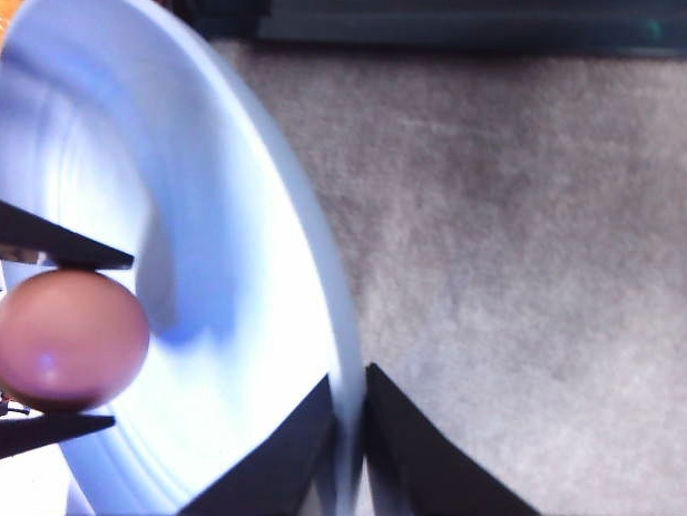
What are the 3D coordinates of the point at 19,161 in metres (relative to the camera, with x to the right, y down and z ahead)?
(-0.117, -0.035, 0.185)

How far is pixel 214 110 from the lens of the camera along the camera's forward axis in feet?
0.423

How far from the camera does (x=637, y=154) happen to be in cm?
14.8

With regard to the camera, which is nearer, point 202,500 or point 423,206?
point 202,500

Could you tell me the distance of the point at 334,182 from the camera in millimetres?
221

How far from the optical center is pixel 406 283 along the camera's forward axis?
201 mm

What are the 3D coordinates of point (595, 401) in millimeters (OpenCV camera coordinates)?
(80, 46, 159)

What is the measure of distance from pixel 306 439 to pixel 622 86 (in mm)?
137

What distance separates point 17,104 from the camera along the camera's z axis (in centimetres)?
17.4

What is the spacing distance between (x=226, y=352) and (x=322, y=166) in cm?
10.3

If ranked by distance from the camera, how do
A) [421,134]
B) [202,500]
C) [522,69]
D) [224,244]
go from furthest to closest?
[421,134] → [522,69] → [224,244] → [202,500]

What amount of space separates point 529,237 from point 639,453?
74 mm

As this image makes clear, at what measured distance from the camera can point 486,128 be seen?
177 millimetres

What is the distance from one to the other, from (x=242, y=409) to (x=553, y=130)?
0.431 ft

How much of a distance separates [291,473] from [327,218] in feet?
0.518

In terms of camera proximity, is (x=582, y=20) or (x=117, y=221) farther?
(x=117, y=221)

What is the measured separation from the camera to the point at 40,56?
0.158 meters

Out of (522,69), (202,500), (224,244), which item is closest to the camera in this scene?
(202,500)

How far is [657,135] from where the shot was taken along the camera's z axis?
0.473 ft

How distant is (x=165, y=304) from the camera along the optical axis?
0.572 feet

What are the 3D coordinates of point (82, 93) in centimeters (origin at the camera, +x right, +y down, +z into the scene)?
(-8.3, -5.3, 16.4)
